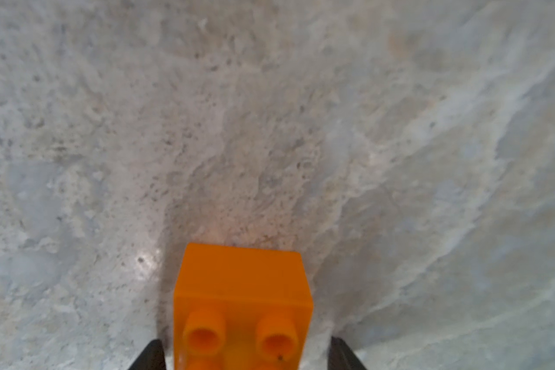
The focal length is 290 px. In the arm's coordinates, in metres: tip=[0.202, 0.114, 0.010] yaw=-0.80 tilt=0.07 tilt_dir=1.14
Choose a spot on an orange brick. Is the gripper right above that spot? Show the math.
Orange brick: pixel (239, 315)
Spot straight below the gripper: (245, 350)
Offset right in the picture ≈ -0.001 m
Offset up in the picture ≈ 0.030 m
Picture right, in the arm's axes = (cos(yaw), sin(yaw)) = (cos(-0.80), sin(-0.80)) = (0.697, -0.717)
Picture up, in the arm's axes = (-sin(yaw), cos(yaw)) = (0.717, 0.697)
Move = offset right × picture right + offset up × picture up = -0.001 × (0.697, -0.717) + 0.030 × (0.717, 0.697) = (0.021, 0.022) m
New position = tip + move = (0.202, 0.114) + (0.021, 0.022) = (0.223, 0.136) m
Length of the move = √(0.021² + 0.022²) = 0.030 m
Lined up (within 0.02 m)? 0.030 ≥ 0.02, so no
